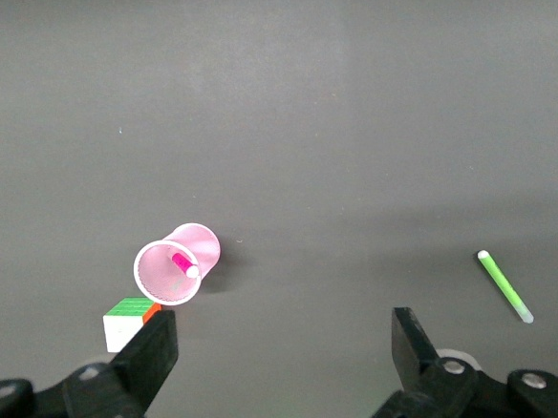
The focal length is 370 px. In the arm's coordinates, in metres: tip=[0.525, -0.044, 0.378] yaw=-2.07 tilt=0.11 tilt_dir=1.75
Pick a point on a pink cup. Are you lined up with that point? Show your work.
Pink cup: pixel (170, 265)
Where the gripper would land: (323, 194)
Error right in the image ≈ -0.221 m
Error up in the image ≈ -0.096 m
Image right, in the arm's axes = (cos(yaw), sin(yaw)) = (cos(-2.07), sin(-2.07)) = (-0.479, -0.878)
Image up, in the arm's axes = (-sin(yaw), cos(yaw)) = (0.878, -0.479)
Move = error right × image right + error up × image up = -0.221 × (-0.479, -0.878) + (-0.096) × (0.878, -0.479) = (0.022, 0.240) m
Goal = tip + move = (0.525, -0.044) + (0.022, 0.240) = (0.547, 0.196) m
Length of the move = √(0.022² + 0.240²) = 0.241 m
Lined up (within 0.02 m)? 0.241 ≥ 0.02, so no
